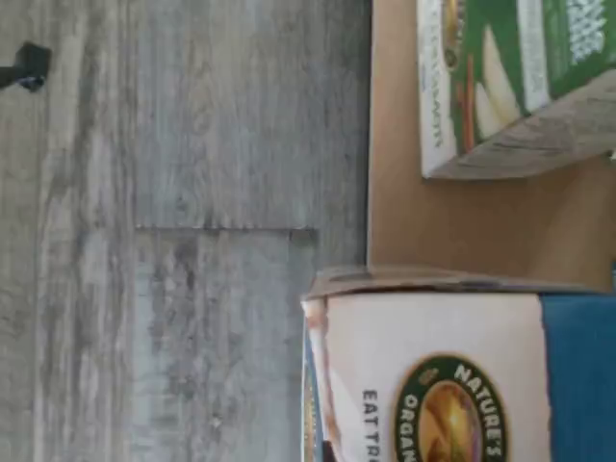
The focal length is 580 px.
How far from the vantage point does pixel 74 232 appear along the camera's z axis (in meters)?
0.418

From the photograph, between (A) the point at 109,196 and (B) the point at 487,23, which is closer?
(B) the point at 487,23

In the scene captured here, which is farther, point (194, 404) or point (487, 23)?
point (194, 404)

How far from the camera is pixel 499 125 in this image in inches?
8.43

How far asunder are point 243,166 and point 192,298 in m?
0.102

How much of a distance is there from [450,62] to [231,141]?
0.200 m

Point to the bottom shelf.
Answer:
(404, 211)

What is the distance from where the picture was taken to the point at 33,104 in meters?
0.423

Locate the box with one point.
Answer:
(433,376)

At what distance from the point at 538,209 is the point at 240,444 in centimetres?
25.6

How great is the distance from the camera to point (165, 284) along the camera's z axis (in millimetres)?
417

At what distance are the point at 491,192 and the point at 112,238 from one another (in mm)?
262

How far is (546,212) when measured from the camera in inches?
13.46

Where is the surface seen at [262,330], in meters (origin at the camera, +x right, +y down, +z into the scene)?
(-0.039, 0.064, 0.417)

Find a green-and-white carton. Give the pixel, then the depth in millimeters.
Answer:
[510, 77], 199 millimeters

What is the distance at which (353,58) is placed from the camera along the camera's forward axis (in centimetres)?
42.6

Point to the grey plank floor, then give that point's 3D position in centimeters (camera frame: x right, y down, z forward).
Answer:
(192, 192), at (-8.9, -3.5, 42.0)

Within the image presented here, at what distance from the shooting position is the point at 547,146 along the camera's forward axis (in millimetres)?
230

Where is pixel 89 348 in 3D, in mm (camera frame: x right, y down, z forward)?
(-161, 76, 415)

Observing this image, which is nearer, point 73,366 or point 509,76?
point 509,76

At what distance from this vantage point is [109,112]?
422 millimetres
